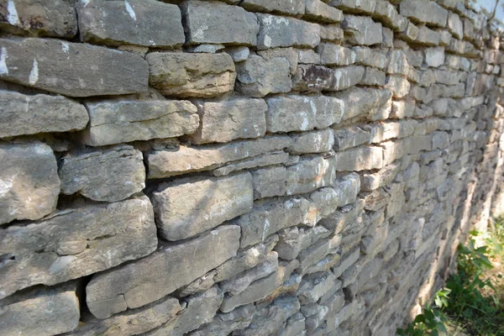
In this picture, how far from the camera is the large flat stone at pixel (160, 273)? In centimetres, please. Depth: 102.8 cm.
So how far is the large flat stone at pixel (160, 273) from the spot at pixel (275, 94)? In centimetres, please. About 48.5 cm apart.
how far is the spot at pixel (123, 164) from the spot at pixel (3, 92) in real life
In centimetres, please. The distance is about 22.8 cm.
Camera-to-spot at pixel (123, 164) range? In centimetres, please. About 94.4 cm.
Give me the range from the camera to the spot at pixel (275, 94). In centimetres, please. Somewhere near 123.1 cm.
